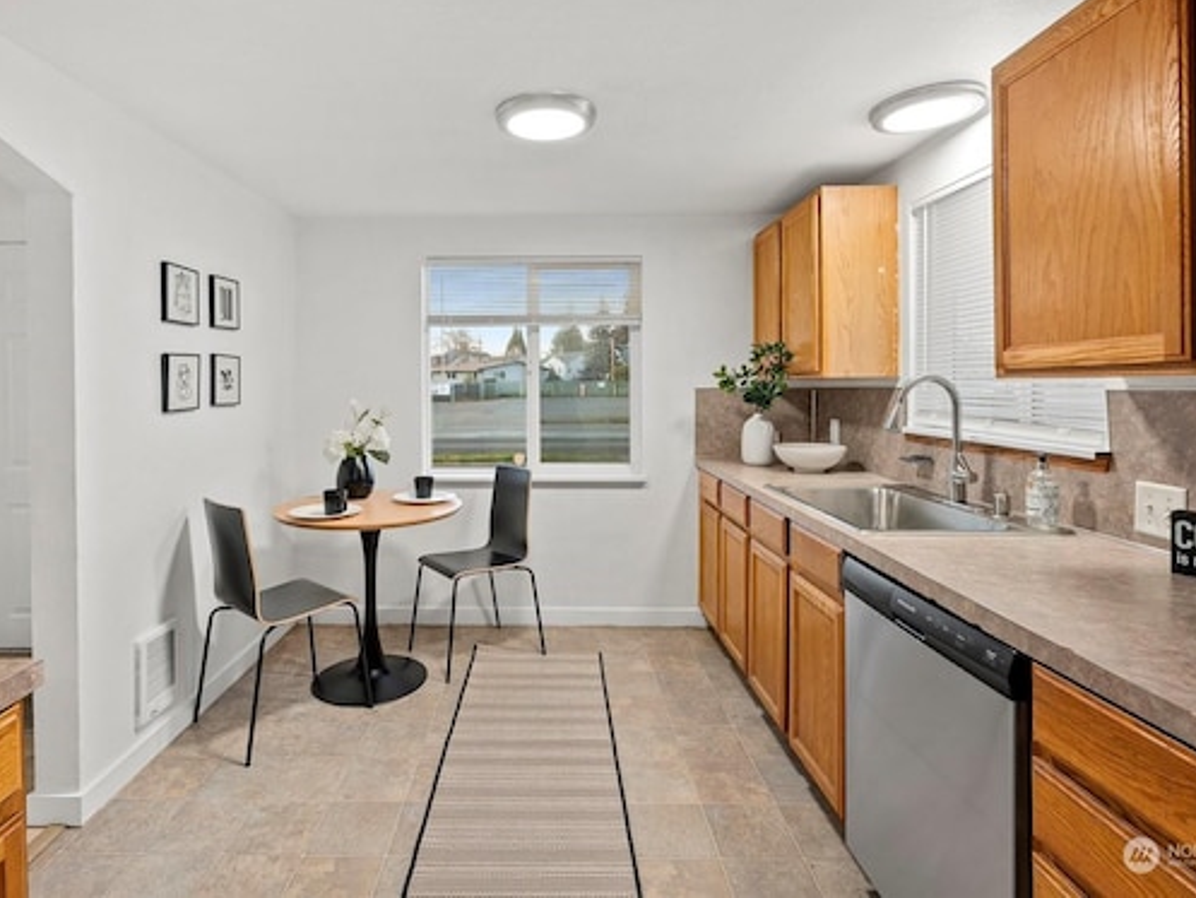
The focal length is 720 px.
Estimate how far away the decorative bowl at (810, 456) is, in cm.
330.9
